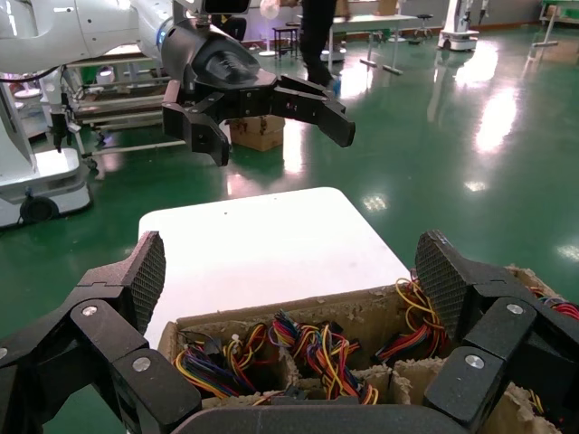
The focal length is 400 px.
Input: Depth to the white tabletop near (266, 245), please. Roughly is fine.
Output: approx. 36 inches
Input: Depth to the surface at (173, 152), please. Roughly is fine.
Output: approx. 119 inches
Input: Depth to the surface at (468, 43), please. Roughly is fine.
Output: approx. 227 inches
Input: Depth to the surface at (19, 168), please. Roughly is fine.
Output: approx. 80 inches
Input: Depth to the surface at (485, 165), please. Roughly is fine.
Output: approx. 110 inches
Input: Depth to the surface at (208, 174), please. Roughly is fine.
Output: approx. 107 inches
